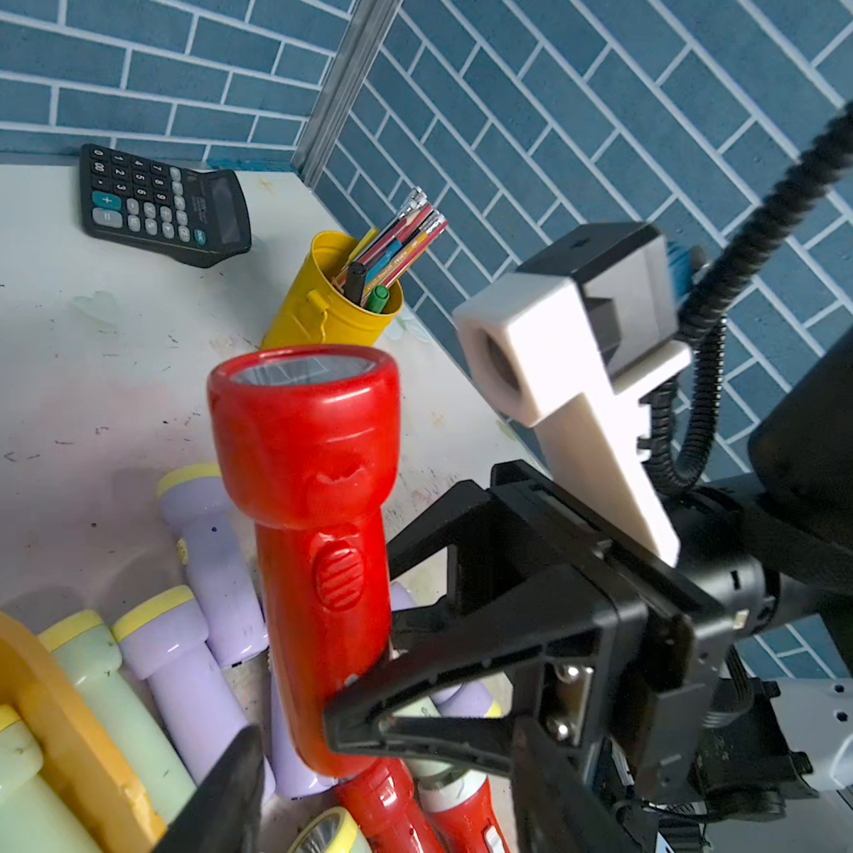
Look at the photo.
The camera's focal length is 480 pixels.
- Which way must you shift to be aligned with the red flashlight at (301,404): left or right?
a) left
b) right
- a
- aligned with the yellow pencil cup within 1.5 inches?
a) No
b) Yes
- a
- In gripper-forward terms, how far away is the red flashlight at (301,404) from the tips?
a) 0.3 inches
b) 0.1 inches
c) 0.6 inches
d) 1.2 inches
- d
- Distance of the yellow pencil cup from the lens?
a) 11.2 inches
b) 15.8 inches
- b
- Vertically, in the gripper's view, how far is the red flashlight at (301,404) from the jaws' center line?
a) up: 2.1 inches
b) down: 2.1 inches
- a
